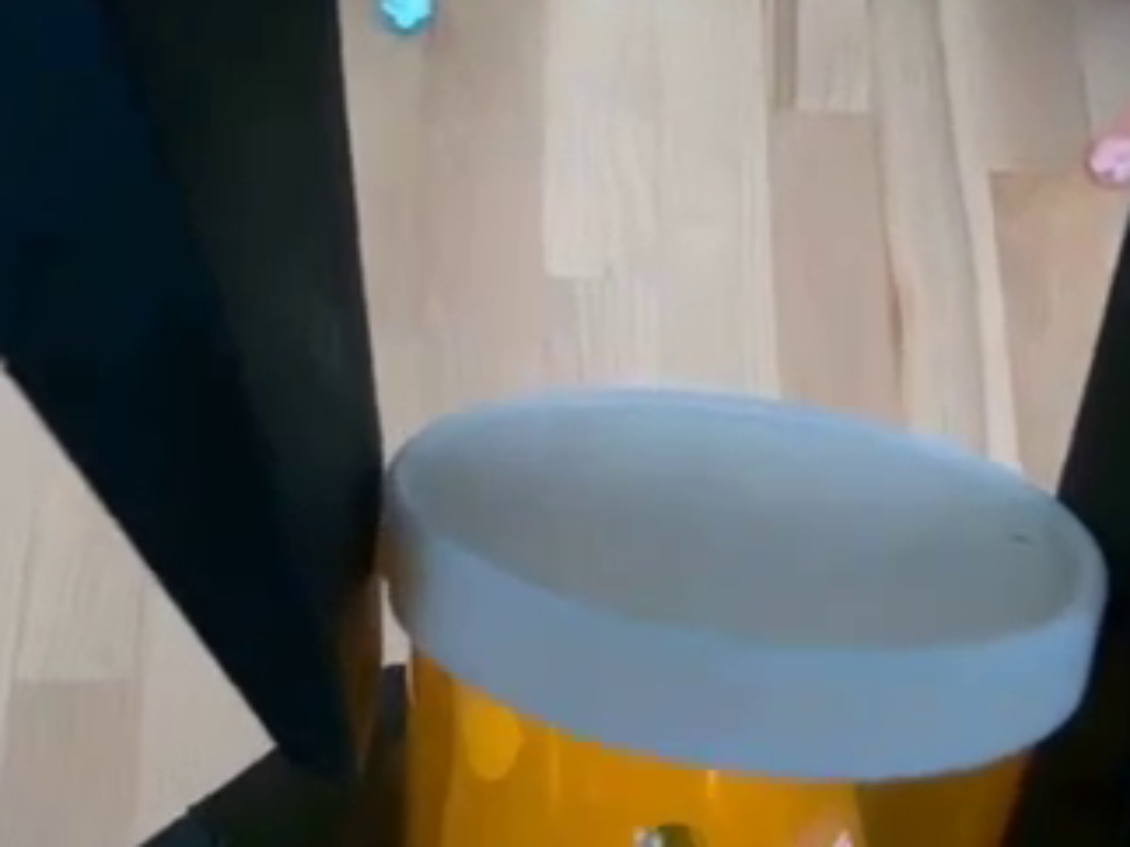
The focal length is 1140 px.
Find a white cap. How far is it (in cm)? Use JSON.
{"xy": [750, 586], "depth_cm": 6.6}
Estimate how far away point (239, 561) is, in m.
0.061
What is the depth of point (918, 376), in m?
0.449
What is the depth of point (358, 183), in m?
0.457
